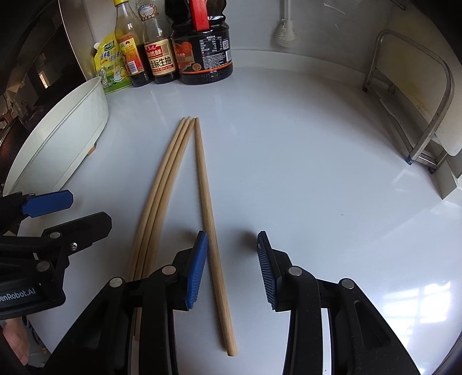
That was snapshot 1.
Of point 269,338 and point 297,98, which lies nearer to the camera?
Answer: Point 269,338.
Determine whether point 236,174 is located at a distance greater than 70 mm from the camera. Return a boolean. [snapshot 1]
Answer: True
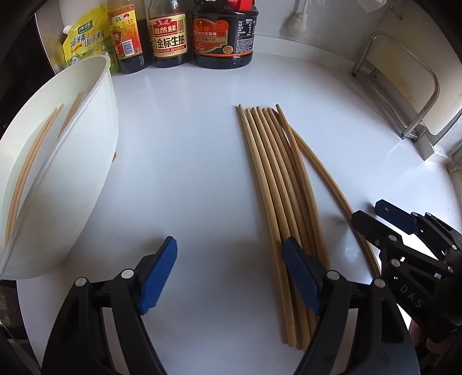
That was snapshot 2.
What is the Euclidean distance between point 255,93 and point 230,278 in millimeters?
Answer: 211 mm.
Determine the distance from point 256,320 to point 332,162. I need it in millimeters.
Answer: 165 mm.
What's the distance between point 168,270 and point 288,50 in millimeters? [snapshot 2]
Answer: 419 mm.
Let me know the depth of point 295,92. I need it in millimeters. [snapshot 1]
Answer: 233 mm.
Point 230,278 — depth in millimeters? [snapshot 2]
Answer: 115 mm.
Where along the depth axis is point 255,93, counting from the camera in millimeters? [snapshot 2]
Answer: 202 mm.
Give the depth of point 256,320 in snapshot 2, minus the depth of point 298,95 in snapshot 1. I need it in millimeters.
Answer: -126 mm.
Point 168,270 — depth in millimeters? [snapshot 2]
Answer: 95 mm.
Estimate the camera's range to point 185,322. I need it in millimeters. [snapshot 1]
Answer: 100 mm.
